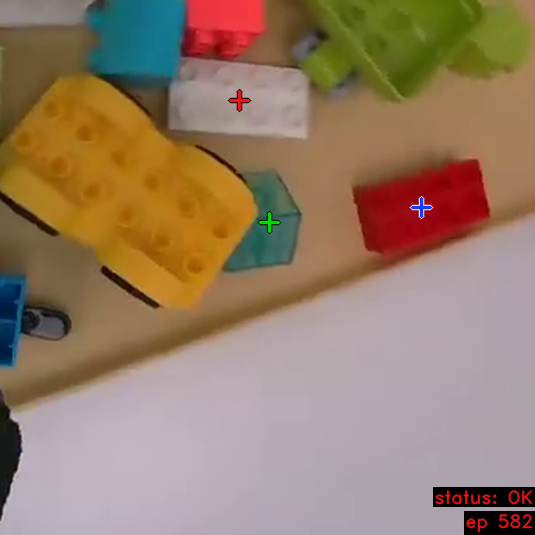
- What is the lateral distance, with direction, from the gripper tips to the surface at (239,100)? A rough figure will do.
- 3cm left
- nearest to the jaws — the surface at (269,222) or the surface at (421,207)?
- the surface at (269,222)
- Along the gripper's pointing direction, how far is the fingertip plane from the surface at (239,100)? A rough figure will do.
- 19cm
